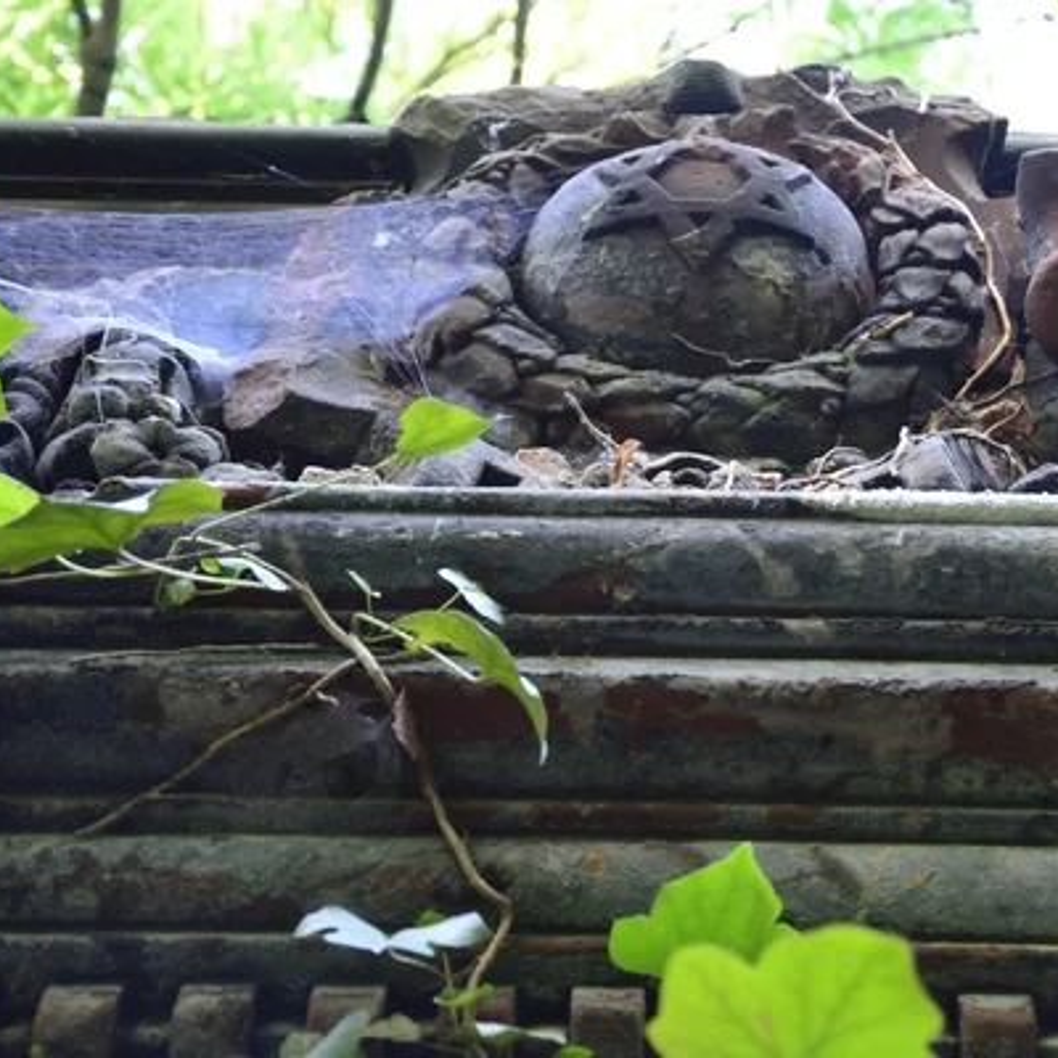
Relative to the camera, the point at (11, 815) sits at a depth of one hundred twenty-three centimetres.
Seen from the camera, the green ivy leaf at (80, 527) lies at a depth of one hundred nine centimetres.
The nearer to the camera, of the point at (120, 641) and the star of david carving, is the point at (120, 641).
